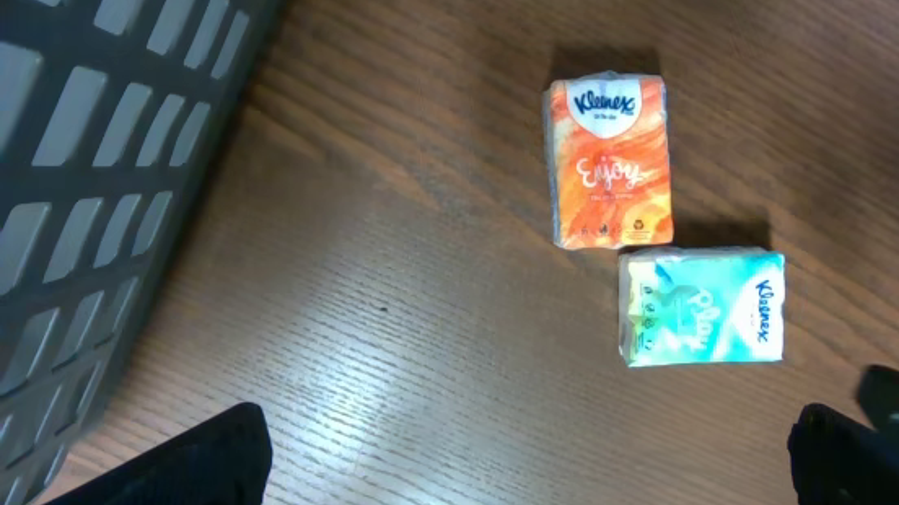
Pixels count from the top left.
How far to the side of the end effector does the orange Kleenex pack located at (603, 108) lie? In cm, please. Should be 3.4cm right.
How far to the side of the end effector does the green packet lie? In cm, please. Should be 7.9cm right.
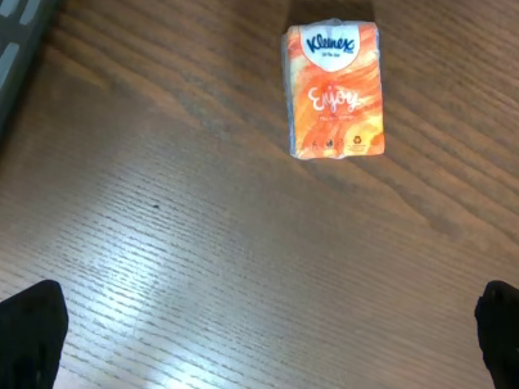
How far to the side of the end effector does the orange Kleenex pack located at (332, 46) lie? In cm, please. Should be 3.6cm right.
